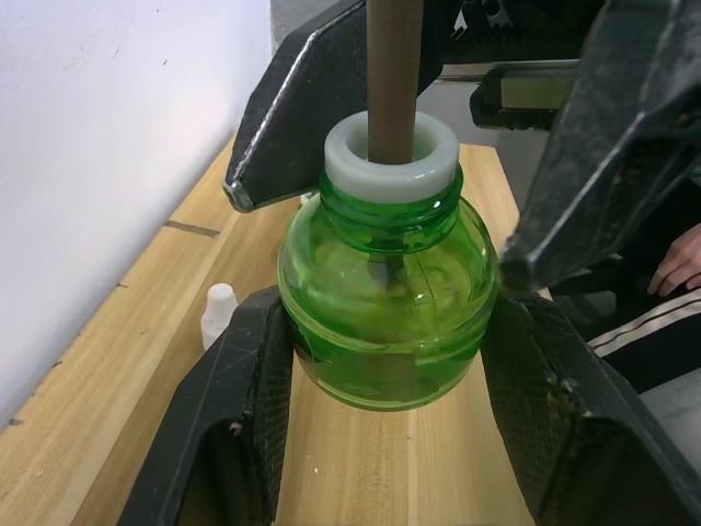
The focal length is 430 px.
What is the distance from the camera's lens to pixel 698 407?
1.014 ft

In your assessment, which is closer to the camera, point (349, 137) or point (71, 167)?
point (349, 137)

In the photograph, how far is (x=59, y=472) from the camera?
0.18 m

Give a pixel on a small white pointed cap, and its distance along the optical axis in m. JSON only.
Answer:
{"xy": [220, 311], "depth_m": 0.227}

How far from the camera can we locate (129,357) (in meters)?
0.23

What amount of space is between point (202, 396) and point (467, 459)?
0.17 meters

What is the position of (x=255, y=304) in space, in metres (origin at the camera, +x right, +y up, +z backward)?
(-0.017, -0.008, -0.079)

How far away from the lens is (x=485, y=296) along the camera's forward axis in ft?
0.24

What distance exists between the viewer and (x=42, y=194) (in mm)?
217

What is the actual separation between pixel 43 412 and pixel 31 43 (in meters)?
0.17

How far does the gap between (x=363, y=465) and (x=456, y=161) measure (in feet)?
0.55

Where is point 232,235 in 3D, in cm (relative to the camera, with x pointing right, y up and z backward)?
(-8.7, 1.8, -32.7)

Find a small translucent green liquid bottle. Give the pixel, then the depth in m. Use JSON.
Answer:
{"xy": [382, 318], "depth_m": 0.069}

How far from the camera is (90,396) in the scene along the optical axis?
213 millimetres

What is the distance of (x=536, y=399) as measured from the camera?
0.213 feet

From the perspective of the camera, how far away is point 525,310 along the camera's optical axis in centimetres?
7.3

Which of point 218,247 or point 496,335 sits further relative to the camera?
point 218,247

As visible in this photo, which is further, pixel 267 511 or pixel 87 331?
pixel 87 331

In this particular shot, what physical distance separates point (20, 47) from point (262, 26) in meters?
0.44
